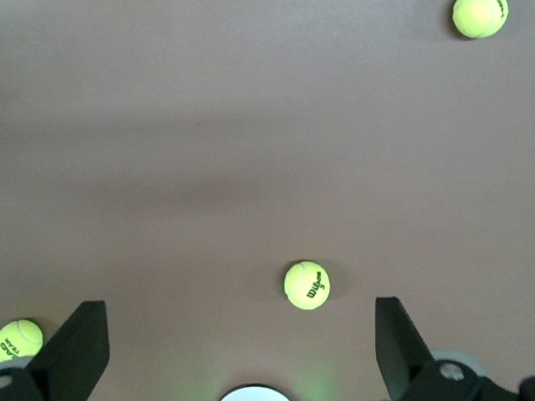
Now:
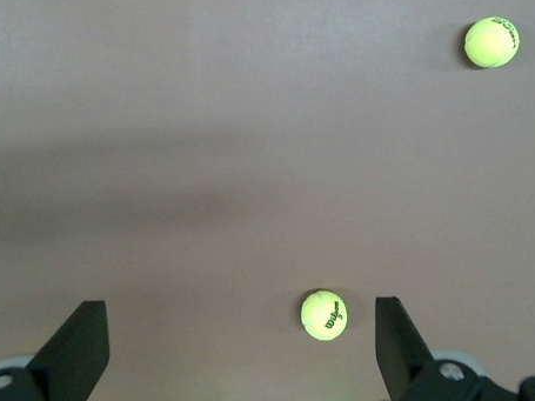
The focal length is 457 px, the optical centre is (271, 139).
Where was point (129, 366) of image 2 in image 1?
[117, 332]
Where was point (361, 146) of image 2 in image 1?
[346, 117]
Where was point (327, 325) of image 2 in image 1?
[309, 294]
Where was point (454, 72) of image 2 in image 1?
[442, 42]
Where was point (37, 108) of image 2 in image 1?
[22, 77]
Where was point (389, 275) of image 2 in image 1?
[373, 247]
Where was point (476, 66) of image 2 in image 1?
[464, 36]
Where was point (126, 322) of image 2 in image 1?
[113, 289]
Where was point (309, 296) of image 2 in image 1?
[293, 267]
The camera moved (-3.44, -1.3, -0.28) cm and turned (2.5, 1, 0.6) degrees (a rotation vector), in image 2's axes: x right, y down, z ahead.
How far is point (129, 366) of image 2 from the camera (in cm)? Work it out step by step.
Match in image 1: (117, 332)
Lens distortion: small
With the camera's turn undone = (117, 332) rotated by (-2.5, -1, -0.6) degrees = (107, 359)
Shift in x = 107 − 129 = -22 px
Pixels from centre = 107 − 271 = -164 px
Depth = (focal length × move right − pixels from centre × move ahead) ÷ shift = (457 × (-3.44) − (-164) × (-0.28)) ÷ (-22) = (-1572.08 − 45.92) ÷ (-22) = -1618 ÷ (-22) = 73.5 cm
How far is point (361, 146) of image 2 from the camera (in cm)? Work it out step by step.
Match in image 1: (346, 117)
Lens distortion: small
With the camera's turn undone = (346, 117) rotated by (-2.5, -1, -0.6) degrees = (338, 136)
Shift in x = 338 − 361 = -23 px
Pixels from centre = 338 − 271 = 67 px
Depth = (focal length × move right − pixels from centre × move ahead) ÷ shift = (457 × (-3.44) − 67 × (-0.28)) ÷ (-23) = (-1572.08 − (-18.76)) ÷ (-23) = -1553.32 ÷ (-23) = 67.5 cm
